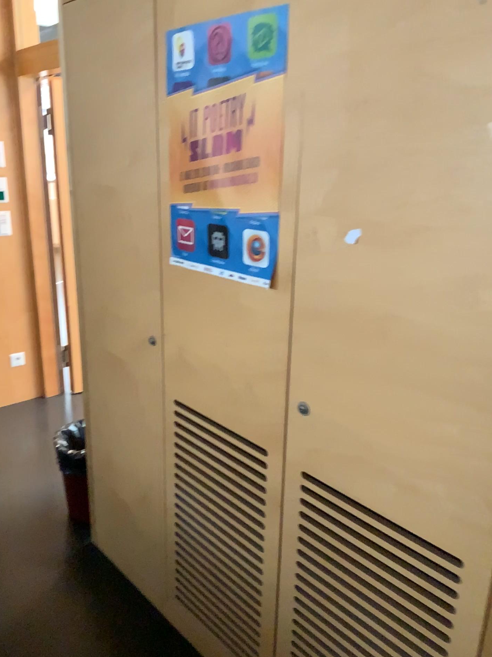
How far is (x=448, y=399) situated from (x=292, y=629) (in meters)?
0.88

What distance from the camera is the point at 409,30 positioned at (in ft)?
3.09

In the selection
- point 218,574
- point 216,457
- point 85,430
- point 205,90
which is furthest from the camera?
point 85,430

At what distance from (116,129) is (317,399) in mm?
1033

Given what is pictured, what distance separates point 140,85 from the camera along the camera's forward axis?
1553 mm

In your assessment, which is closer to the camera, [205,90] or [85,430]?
[205,90]

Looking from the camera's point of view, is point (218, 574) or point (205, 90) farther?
point (218, 574)

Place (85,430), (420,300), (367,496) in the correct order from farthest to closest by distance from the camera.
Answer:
(85,430) > (367,496) > (420,300)

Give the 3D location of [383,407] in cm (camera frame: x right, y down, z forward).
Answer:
(28, 16, 113)

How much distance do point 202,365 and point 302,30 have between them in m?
0.87

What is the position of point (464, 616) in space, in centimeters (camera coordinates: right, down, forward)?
(42, 55, 107)

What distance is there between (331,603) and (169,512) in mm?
703

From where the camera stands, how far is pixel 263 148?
1.25m

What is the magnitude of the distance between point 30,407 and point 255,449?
8.58ft

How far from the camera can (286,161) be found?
1.20 meters

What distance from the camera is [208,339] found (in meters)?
1.53

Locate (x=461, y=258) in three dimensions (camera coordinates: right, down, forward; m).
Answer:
(0.37, -0.12, 0.95)

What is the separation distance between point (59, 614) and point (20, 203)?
94.8 inches

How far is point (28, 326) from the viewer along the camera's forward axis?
12.0 feet

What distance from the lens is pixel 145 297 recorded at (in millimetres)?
1719

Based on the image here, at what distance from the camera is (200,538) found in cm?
178

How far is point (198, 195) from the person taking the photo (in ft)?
4.76

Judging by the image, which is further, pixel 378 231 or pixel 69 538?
pixel 69 538
